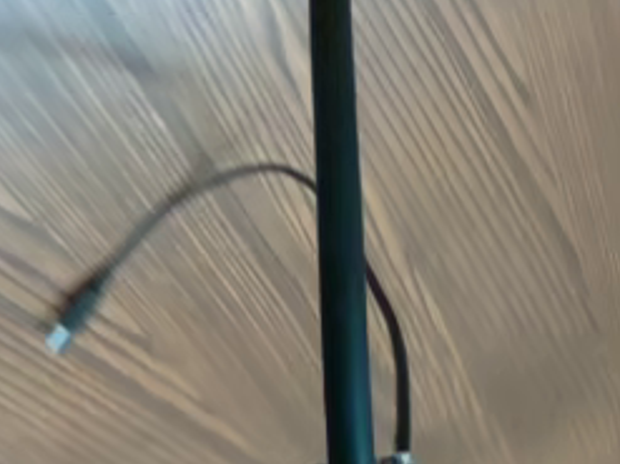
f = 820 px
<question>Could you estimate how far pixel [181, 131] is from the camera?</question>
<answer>~429 millimetres</answer>
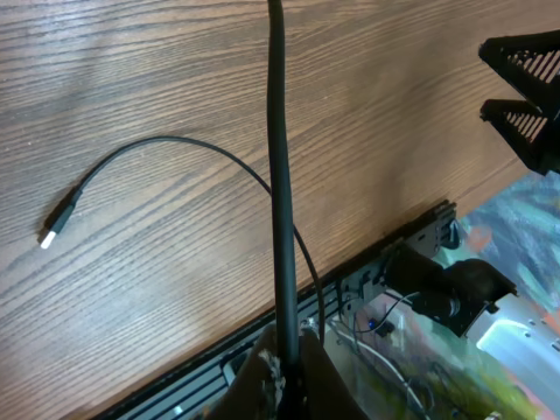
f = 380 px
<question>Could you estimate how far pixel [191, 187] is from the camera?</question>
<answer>~355 millimetres</answer>
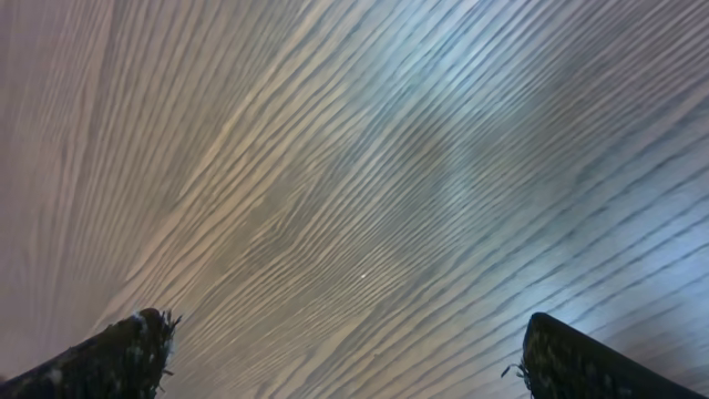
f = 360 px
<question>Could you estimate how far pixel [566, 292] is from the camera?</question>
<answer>~199 millimetres</answer>
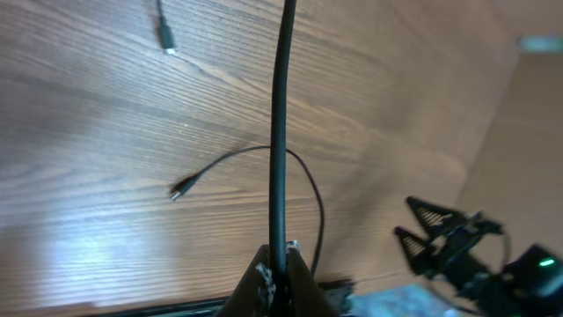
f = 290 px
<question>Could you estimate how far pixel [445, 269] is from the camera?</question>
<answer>~429 millimetres</answer>
